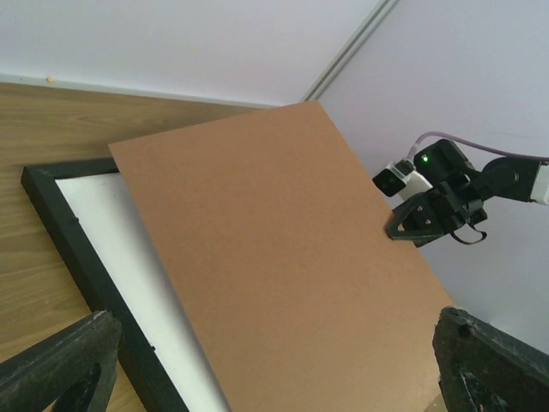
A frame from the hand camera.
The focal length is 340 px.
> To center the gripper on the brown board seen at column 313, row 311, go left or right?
right
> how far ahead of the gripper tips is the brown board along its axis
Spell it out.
eight inches
